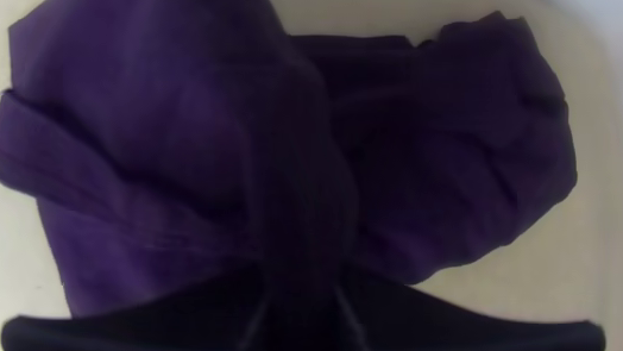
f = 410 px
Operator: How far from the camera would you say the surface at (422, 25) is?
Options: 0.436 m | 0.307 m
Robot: 0.307 m
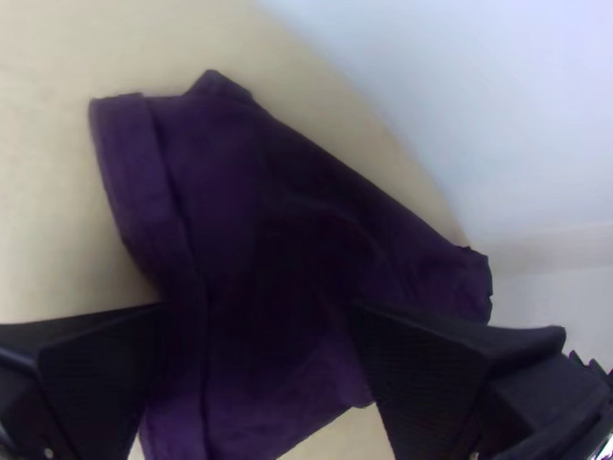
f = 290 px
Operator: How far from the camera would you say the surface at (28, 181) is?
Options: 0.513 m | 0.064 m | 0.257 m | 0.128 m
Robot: 0.064 m
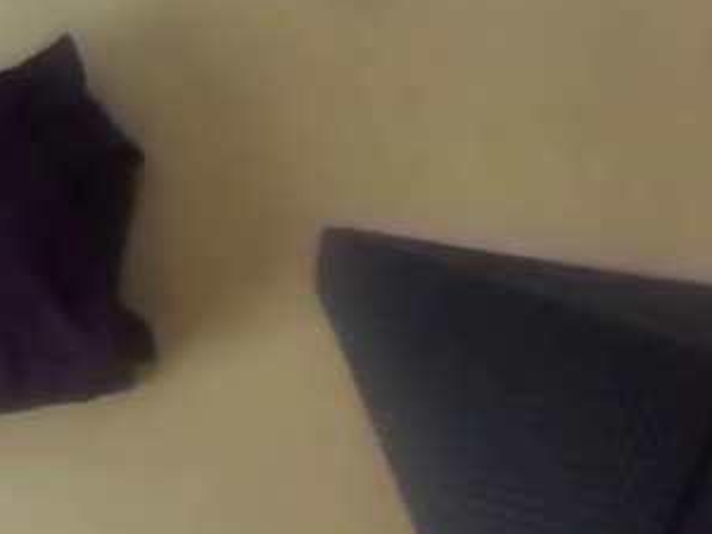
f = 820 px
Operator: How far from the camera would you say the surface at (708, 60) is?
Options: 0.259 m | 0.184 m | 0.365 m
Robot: 0.365 m
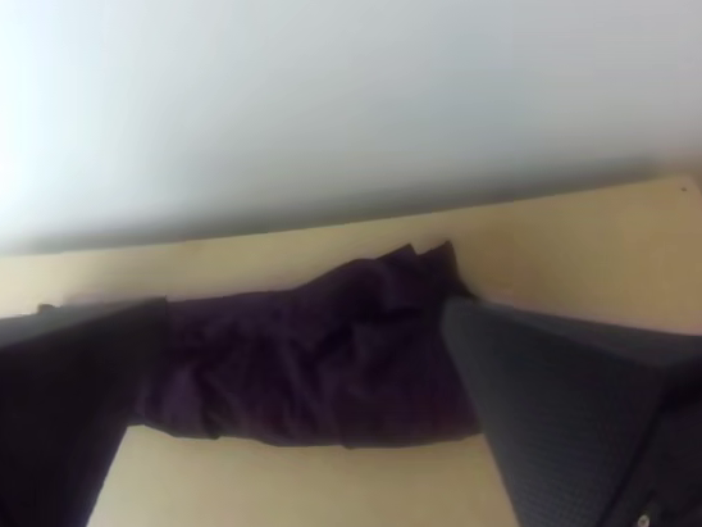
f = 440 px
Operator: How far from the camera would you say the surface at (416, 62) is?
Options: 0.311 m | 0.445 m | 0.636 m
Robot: 0.445 m
